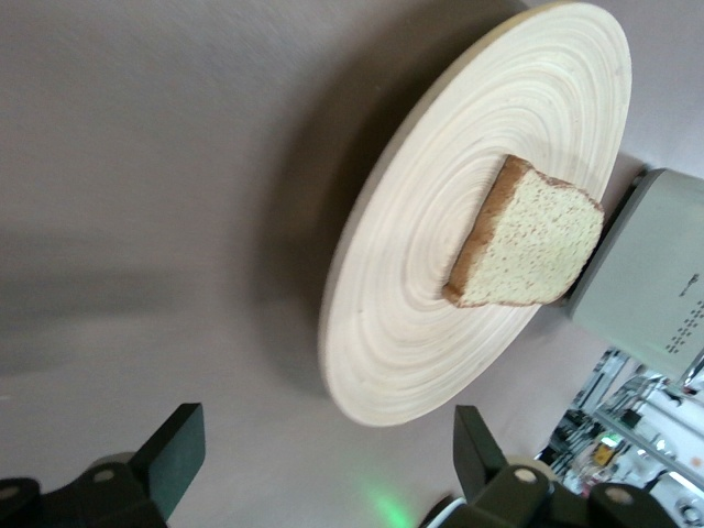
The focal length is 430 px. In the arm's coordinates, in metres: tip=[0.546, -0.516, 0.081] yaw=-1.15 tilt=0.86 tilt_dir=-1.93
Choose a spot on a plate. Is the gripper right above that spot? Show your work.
Plate: at (440, 329)
Spot straight below the gripper: (227, 315)
Error right in the image ~ 0.158 m
Error up in the image ~ -0.102 m
Image right, in the arm's axes = (cos(yaw), sin(yaw)) = (cos(-1.15), sin(-1.15)) = (0.408, -0.913)
Image up, in the arm's axes = (-sin(yaw), cos(yaw)) = (0.913, 0.408)
Move = error right * image right + error up * image up = 0.158 * (0.408, -0.913) + (-0.102) * (0.913, 0.408) = (-0.029, -0.186) m
Target = tip + move = (0.546, -0.516) + (-0.029, -0.186) = (0.517, -0.702) m
Distance to move = sqrt((-0.029)**2 + (-0.186)**2) = 0.188 m
Lined up (within 0.02 m)? 0.188 >= 0.02, so no
